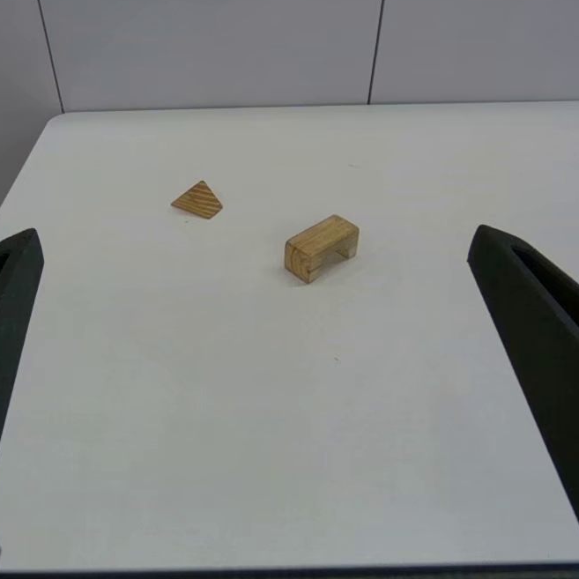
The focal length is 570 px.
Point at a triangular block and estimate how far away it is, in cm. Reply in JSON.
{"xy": [197, 199], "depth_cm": 57.1}
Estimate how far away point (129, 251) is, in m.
0.517
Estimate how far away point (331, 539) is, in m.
0.318
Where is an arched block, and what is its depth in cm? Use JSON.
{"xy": [322, 248], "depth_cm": 46.6}
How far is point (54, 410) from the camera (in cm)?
38.8
